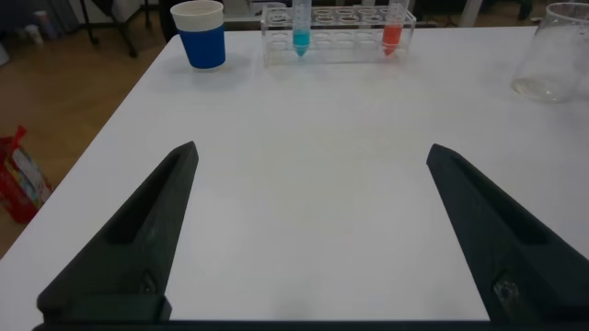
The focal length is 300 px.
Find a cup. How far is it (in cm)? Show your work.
Location: (197, 15)
Opposite edges: (179, 35), (223, 33)
Span in pixels = √((223 − 179)² + (35 − 33)²) = 44 px
True span ≈ 6.4 cm
Depth = focal length × true span ÷ span in pixels = 300 × 6.4 ÷ 44 = 43.6 cm
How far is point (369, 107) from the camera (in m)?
0.403
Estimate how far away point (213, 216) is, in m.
0.276
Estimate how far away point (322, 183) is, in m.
0.303
